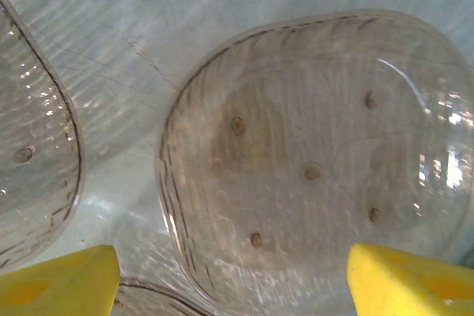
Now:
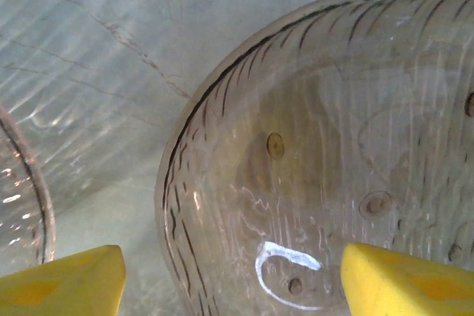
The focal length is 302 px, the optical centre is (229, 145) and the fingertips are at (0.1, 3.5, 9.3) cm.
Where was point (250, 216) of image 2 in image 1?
[221, 180]
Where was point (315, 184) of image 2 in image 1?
[267, 156]
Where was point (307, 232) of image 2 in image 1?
[263, 194]
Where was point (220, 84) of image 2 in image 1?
[198, 79]
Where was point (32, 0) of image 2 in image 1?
[82, 24]
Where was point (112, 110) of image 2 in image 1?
[126, 97]
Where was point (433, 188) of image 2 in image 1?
[352, 162]
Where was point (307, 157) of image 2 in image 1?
[260, 135]
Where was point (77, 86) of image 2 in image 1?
[105, 80]
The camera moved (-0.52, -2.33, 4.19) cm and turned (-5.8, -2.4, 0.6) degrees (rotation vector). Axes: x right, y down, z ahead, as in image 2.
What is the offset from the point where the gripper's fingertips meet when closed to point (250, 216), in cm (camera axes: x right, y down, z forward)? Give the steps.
Match in image 1: (221, 180)
Lens distortion: small
Corrected for the turn = (221, 180) rotated by (5.8, 2.4, -0.6) degrees = (234, 149)
Parallax in y = 149 - 216 = -67 px
Pixels from centre = 149 - 145 = 4 px
Depth = (focal length × move down - pixels from centre × move ahead) / parallax = (302 × (-2.33) - 4 × 4.19) / (-67) = (-703.66 - 16.76) / (-67) = -720.42 / (-67) = 10.8 cm
Right of the camera = (x - centre x) × depth / focal length = (250 - 229) × 10.8 / 302 = 0.8 cm
Down from the camera = (y - centre y) × depth / focal length = (216 - 145) × 10.8 / 302 = 2.5 cm
Offset = (right, down, depth) - fingertips = (0.8, 2.5, 10.8) - (0.1, 3.5, 9.3) = (0.7, -1.0, 1.5) cm
Between the fingers? no
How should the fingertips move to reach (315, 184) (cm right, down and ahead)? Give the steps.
Match in image 1: (267, 156)
Lens distortion: small
Corrected for the turn = (267, 156) rotated by (5.8, 2.4, -0.6) degrees = (280, 125)
Parallax in y = 125 - 184 = -59 px
Pixels from centre = 125 - 145 = -20 px
Depth = (focal length × move down - pixels from centre × move ahead) / parallax = (302 × (-2.33) - (-20) × 4.19) / (-59) = (-703.66 - (-83.8)) / (-59) = -619.86 / (-59) = 10.5 cm
Right of the camera = (x - centre x) × depth / focal length = (315 - 229) × 10.5 / 302 = 3.0 cm
Down from the camera = (y - centre y) × depth / focal length = (184 - 145) × 10.5 / 302 = 1.4 cm
Offset = (right, down, depth) - fingertips = (3.0, 1.4, 10.5) - (0.1, 3.5, 9.3) = (2.9, -2.1, 1.2) cm
Between the fingers? no
